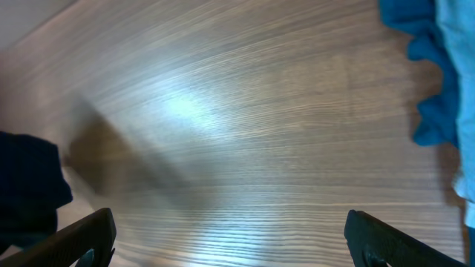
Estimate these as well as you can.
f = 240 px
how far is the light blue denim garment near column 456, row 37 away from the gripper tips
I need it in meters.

About 0.305 meters

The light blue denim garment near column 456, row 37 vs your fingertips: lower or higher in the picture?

Higher

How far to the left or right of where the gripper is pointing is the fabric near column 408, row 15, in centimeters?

Right 20.7 centimeters

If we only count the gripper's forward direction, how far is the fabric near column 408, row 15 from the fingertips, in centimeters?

About 25.0 centimeters

